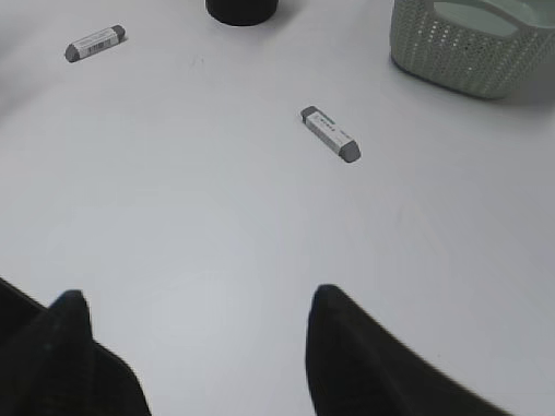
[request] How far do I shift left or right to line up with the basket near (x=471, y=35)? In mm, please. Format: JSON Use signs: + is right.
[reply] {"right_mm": 227}
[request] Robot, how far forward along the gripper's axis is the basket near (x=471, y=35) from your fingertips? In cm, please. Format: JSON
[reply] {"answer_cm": 35.9}
